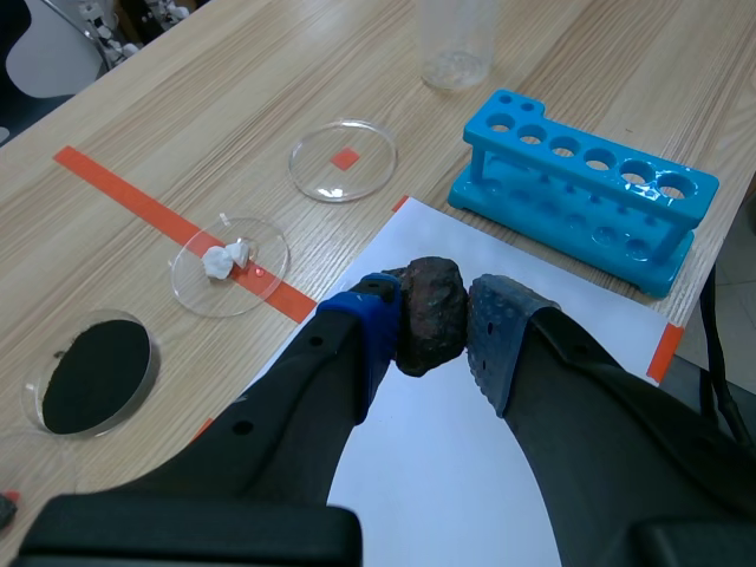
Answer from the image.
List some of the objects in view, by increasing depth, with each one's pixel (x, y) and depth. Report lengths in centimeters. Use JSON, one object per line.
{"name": "white paper sheet", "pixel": [431, 476], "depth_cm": 26.4}
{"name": "clear petri dish", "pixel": [36, 467], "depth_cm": 28.9}
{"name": "clear petri dish", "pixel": [121, 408], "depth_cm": 29.8}
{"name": "black powder", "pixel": [104, 366], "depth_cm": 31.5}
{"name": "blue test tube rack", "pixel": [632, 215], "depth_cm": 32.5}
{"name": "white chunk", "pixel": [217, 262], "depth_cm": 34.0}
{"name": "clear petri dish", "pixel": [247, 288], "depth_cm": 34.1}
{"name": "white chunk", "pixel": [240, 251], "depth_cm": 34.4}
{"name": "clear plastic cup", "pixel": [456, 37], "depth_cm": 39.2}
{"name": "clear petri dish", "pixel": [344, 160], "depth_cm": 40.0}

